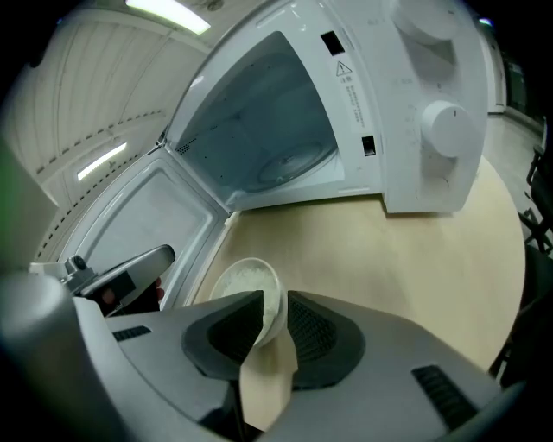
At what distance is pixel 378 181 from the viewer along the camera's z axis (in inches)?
5.01

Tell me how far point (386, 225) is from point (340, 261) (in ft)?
0.24

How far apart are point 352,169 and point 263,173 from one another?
0.23 meters

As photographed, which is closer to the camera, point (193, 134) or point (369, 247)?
point (369, 247)

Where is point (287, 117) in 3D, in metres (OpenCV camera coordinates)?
(0.036, -0.303, 0.300)

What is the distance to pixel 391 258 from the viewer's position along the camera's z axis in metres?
0.11

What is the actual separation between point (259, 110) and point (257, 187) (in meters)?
0.26

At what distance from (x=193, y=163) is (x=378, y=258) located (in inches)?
14.62

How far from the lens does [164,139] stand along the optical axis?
194 mm

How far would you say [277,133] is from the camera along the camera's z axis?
1.137ft

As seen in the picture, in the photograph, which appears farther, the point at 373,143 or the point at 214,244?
the point at 214,244

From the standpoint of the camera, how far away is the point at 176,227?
23.7 centimetres

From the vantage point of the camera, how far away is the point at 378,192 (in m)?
0.14

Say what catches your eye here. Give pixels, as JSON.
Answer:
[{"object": "bowl", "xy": [250, 284]}, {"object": "control knobs", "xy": [448, 129]}]

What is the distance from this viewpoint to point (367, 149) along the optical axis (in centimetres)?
10.8

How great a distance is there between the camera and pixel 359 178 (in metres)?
0.14

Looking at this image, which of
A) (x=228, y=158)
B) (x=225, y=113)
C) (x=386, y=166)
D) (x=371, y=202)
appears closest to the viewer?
(x=386, y=166)

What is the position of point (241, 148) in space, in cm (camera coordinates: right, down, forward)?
(-10.6, -25.2, 37.8)
